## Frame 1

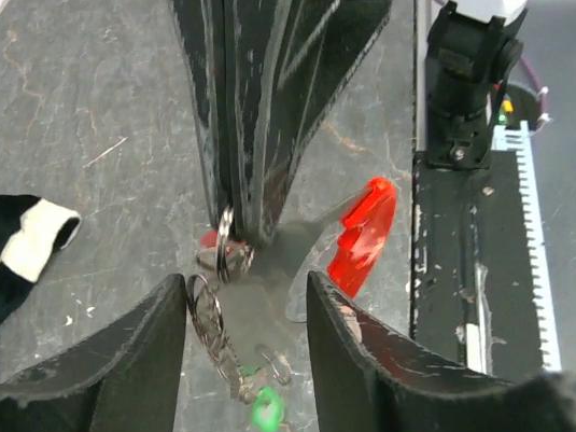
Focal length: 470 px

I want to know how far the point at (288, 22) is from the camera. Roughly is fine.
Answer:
4 inches
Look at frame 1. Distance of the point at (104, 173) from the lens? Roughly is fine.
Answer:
23 inches
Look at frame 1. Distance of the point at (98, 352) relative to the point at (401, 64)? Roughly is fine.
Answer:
25 inches
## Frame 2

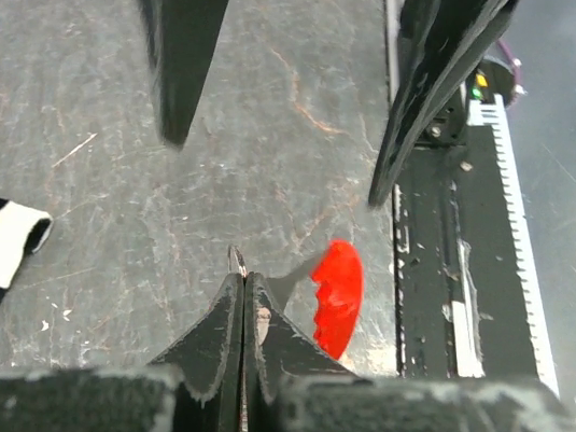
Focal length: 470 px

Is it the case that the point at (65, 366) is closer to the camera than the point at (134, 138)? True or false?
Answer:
True
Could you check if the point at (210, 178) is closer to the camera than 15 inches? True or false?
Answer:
False
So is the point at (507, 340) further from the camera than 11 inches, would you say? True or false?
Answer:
True
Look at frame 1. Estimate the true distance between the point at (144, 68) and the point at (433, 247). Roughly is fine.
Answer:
19 inches
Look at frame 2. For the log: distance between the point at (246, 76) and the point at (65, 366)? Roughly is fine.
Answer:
16 inches
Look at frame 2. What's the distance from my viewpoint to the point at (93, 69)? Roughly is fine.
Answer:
26 inches
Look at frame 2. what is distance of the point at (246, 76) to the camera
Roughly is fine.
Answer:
24 inches
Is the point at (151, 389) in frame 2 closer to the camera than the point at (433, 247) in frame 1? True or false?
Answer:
True
